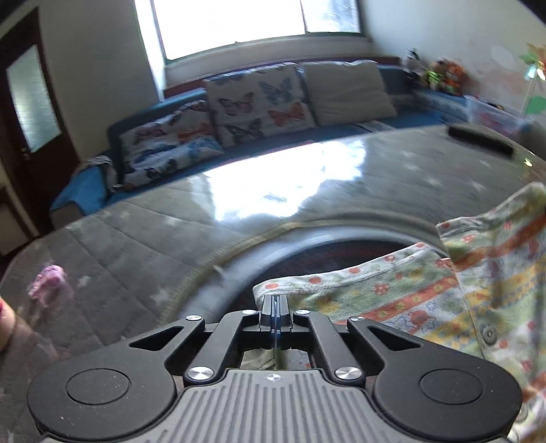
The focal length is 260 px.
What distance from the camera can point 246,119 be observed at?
1.42 metres

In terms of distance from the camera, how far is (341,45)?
1.95 metres

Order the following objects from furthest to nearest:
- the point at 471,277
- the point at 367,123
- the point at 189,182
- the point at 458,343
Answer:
the point at 367,123 → the point at 189,182 → the point at 471,277 → the point at 458,343

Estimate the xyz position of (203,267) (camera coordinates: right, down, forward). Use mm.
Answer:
(-68, 27, 234)

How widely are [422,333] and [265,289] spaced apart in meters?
0.12

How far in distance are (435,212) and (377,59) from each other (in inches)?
92.58

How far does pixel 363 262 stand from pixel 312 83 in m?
1.62

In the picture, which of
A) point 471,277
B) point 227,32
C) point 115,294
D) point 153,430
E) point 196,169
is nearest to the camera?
point 153,430

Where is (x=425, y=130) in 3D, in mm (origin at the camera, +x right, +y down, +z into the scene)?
(314, -228, 427)

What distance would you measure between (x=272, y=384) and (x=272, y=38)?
267.9cm

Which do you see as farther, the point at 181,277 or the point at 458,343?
the point at 181,277

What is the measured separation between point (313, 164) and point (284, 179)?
0.06 m

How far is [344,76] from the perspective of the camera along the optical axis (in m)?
1.42

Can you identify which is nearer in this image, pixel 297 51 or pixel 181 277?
pixel 181 277

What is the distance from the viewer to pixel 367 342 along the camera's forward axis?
7.5cm

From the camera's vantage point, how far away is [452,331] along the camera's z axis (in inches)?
5.21

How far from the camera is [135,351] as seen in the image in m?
0.07

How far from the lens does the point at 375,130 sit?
1.37m

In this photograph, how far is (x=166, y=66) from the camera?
1.73 m

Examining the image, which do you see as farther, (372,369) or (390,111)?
(390,111)

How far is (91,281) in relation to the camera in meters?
0.24

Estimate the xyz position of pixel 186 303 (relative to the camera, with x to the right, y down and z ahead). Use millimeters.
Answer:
(-76, 55, 205)

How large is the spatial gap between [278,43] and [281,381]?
259.7cm
